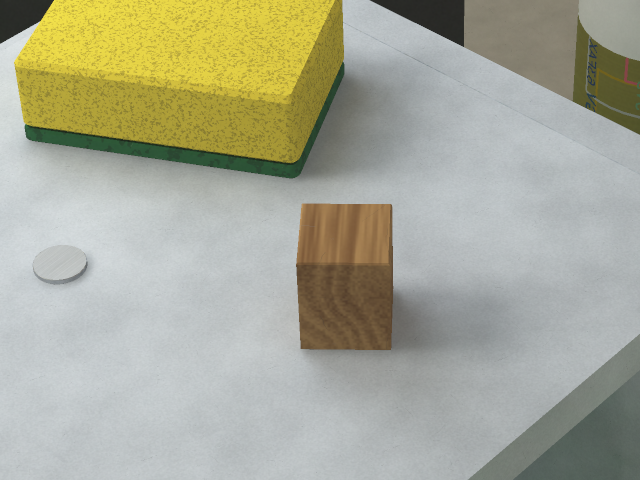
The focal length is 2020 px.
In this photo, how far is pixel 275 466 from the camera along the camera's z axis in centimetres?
60.6

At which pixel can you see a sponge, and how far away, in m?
[185, 79], 0.697 m

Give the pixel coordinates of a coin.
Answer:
[60, 264]

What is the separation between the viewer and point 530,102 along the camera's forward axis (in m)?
0.738

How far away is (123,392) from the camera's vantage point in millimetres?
632

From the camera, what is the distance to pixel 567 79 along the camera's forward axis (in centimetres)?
281.5

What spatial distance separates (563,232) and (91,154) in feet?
0.564

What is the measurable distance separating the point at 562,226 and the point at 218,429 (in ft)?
0.479

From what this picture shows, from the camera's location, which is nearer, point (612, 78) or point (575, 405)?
point (575, 405)

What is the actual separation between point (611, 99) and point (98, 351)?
0.421 m

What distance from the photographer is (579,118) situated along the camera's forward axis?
73.0 centimetres

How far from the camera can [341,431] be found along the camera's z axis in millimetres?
616

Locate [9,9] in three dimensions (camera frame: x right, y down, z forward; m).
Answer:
(-0.176, -0.131, 1.147)

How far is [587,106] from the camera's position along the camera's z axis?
1.013 metres

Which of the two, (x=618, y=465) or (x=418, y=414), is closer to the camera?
(x=418, y=414)

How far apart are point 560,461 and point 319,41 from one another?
0.220m

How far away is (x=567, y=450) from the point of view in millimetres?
819

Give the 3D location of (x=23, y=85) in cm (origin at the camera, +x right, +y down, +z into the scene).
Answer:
(-10.5, -5.5, 71.4)

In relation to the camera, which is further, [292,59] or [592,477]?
[592,477]
